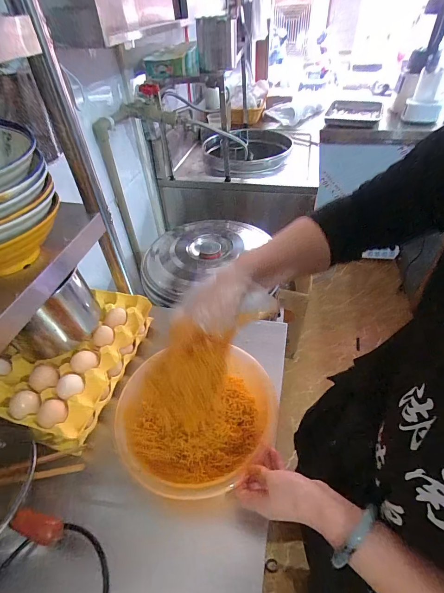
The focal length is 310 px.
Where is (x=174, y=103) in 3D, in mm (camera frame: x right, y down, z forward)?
(-179, -734, 1177)

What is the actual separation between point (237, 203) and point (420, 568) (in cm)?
112.8

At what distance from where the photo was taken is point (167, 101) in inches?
44.59

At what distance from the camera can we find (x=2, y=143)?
0.420 metres

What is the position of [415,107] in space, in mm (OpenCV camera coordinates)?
(918, -896, 1468)

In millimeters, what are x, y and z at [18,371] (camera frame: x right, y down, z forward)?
(-355, 132, 539)

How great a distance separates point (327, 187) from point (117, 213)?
106.6 cm

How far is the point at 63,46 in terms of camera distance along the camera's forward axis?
67.1 cm

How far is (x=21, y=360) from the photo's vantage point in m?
0.545

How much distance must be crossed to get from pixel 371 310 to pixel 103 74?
150.9 cm

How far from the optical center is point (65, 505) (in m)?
0.583

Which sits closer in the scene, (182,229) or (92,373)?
(92,373)

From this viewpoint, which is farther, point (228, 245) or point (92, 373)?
point (228, 245)

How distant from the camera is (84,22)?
60.1 cm

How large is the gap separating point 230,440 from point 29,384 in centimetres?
33.5

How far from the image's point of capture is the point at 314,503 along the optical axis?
0.326 m

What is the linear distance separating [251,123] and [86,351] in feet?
4.588

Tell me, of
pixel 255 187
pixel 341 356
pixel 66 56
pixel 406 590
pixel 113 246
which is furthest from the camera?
pixel 341 356

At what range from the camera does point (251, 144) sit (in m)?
1.352

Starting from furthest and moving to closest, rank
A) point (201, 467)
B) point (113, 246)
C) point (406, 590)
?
point (113, 246), point (201, 467), point (406, 590)

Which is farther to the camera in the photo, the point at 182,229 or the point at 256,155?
the point at 256,155

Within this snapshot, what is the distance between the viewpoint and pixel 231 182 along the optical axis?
1181 mm

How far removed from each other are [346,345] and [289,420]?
527 mm
